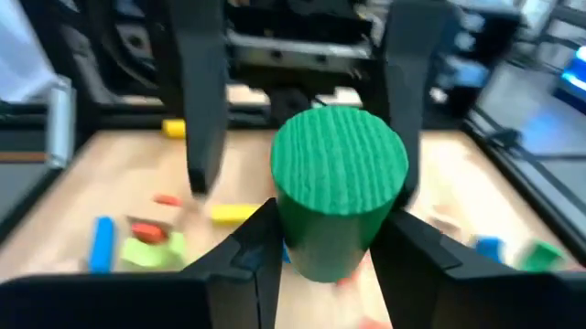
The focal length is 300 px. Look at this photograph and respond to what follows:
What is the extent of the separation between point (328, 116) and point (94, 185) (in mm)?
493

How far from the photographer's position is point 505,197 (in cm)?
45.6

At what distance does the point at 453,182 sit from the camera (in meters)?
0.48

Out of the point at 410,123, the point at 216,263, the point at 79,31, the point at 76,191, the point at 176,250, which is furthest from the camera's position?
the point at 79,31

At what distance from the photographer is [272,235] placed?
8.0 cm

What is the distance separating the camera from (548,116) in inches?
97.64

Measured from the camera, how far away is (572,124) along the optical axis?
2.39 meters

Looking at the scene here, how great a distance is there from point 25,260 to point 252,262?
43.3 centimetres

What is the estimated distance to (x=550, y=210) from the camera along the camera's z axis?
0.42 m

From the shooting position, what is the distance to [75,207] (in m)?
0.42

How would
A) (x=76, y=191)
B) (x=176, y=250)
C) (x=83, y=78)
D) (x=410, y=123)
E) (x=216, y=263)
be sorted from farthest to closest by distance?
1. (x=83, y=78)
2. (x=76, y=191)
3. (x=176, y=250)
4. (x=410, y=123)
5. (x=216, y=263)

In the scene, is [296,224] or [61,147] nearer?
[296,224]

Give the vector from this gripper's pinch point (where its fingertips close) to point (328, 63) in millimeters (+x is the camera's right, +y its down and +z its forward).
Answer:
(6, -65, 28)

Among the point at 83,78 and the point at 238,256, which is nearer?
the point at 238,256

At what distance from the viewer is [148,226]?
1.219 feet

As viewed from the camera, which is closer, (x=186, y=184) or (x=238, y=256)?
(x=238, y=256)

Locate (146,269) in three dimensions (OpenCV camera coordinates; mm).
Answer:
(-169, 123, 346)

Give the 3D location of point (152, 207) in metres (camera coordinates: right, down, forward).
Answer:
(-0.183, 0.058, 0.391)

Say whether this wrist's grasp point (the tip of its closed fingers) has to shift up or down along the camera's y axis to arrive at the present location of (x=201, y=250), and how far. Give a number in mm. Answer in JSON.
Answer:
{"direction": "down", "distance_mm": 90}

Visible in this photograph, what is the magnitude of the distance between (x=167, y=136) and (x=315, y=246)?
1.777 feet

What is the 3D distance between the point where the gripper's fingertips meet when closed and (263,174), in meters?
0.38

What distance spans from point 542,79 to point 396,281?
402.9 centimetres

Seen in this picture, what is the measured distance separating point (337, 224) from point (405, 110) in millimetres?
64

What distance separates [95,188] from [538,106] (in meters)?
3.34

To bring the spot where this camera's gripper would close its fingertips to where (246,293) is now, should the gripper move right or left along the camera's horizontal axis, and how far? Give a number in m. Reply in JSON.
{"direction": "left", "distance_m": 0.019}

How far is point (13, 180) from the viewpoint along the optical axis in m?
0.45

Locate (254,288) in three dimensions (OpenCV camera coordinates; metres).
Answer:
(-0.008, 0.026, 0.061)
